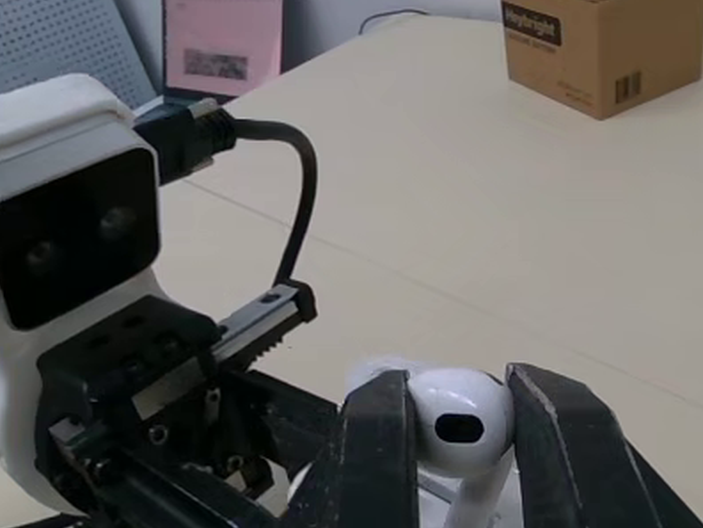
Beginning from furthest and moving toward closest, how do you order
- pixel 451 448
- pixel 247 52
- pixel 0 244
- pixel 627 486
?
pixel 247 52
pixel 0 244
pixel 451 448
pixel 627 486

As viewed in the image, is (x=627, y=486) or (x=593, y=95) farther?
(x=593, y=95)

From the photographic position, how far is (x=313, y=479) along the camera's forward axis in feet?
0.24

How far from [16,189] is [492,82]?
1.973ft

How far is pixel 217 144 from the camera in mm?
185

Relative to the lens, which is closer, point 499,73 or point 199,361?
point 199,361

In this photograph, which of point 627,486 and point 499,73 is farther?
point 499,73

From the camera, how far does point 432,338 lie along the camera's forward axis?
0.40 metres

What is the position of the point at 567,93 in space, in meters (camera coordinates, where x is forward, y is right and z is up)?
(0.578, 0.181, 0.142)

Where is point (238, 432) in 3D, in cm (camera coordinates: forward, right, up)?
(18.6, -3.0, -4.6)

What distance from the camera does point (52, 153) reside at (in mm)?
150

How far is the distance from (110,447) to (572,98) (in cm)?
51.2

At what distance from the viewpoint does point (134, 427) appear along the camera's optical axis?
164 mm

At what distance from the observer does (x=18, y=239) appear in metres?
0.15

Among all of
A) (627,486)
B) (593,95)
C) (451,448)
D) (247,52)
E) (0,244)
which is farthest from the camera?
(247,52)

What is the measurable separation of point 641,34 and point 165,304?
463mm

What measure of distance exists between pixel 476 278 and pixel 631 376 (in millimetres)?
126

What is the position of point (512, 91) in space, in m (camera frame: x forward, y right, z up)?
(0.662, 0.153, 0.163)

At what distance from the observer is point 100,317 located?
0.585ft

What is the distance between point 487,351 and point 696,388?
0.11 metres

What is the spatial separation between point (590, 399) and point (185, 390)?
0.393 feet

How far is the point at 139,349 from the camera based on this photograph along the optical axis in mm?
171

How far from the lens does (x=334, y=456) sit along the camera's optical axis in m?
0.07
